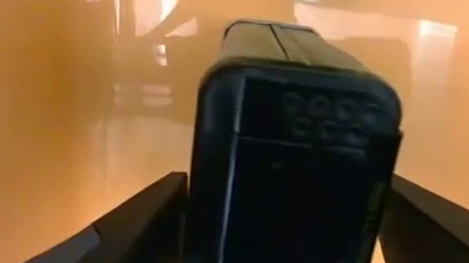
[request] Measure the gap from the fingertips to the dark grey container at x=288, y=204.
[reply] The gap is 29 millimeters.
